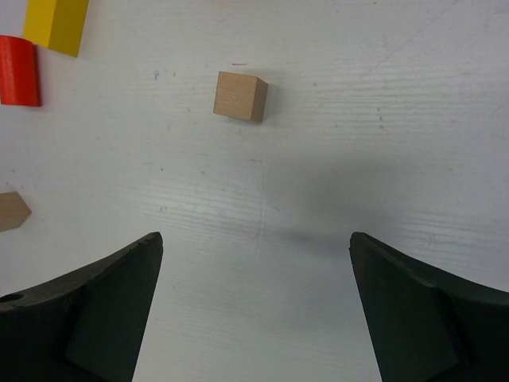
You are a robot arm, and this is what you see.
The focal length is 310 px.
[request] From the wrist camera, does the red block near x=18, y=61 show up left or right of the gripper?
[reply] left
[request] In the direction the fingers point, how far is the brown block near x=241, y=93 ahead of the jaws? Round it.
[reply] approximately 8 centimetres
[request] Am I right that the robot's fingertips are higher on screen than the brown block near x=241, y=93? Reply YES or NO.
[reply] NO
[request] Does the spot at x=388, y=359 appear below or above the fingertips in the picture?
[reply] below
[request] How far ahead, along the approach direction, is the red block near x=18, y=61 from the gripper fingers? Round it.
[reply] approximately 15 centimetres
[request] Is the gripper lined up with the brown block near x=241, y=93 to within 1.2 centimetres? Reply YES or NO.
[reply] NO
